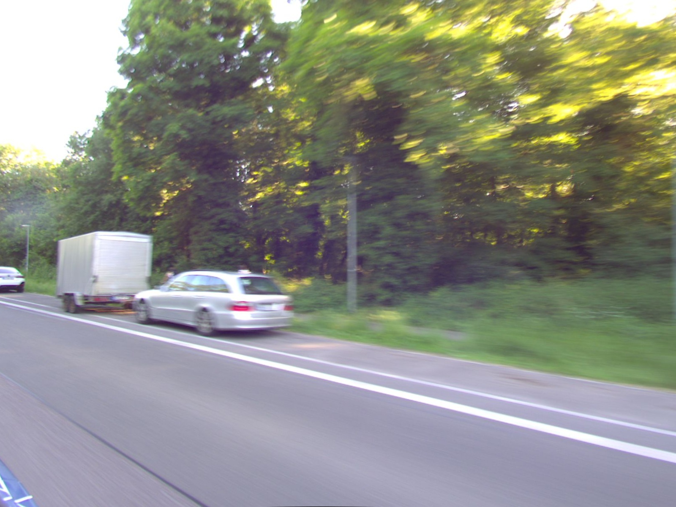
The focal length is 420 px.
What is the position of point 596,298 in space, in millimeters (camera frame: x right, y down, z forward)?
(6867, 1164, 11460)

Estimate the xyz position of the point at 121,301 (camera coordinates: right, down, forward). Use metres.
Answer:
(-6.91, 1.49, 13.22)

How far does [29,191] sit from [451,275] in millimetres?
49947

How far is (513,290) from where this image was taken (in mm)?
13448

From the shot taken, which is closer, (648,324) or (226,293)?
(226,293)

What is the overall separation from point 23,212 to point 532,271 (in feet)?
174

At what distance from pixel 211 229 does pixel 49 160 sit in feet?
151

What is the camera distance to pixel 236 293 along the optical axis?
876 cm

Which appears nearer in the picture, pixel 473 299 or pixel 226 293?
pixel 226 293

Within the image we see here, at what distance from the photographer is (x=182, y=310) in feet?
31.8

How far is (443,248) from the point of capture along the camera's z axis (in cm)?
1750

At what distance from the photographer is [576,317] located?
10631 millimetres

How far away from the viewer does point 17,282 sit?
23.4 m

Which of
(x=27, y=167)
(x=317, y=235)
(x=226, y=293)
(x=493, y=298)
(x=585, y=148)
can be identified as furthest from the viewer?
(x=27, y=167)

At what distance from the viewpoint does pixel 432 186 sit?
15.0m

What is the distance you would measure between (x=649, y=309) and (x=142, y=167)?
21.8 meters

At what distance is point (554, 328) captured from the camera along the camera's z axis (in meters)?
10.4

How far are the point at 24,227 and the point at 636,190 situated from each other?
171 feet

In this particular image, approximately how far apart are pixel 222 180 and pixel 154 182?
367 centimetres

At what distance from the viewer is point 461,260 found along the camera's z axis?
17620 mm

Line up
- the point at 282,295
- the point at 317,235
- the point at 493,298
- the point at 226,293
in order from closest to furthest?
the point at 226,293 < the point at 282,295 < the point at 493,298 < the point at 317,235

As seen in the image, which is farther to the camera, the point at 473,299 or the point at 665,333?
the point at 473,299

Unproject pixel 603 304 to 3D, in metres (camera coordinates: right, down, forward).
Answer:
(6.62, 1.25, 10.78)
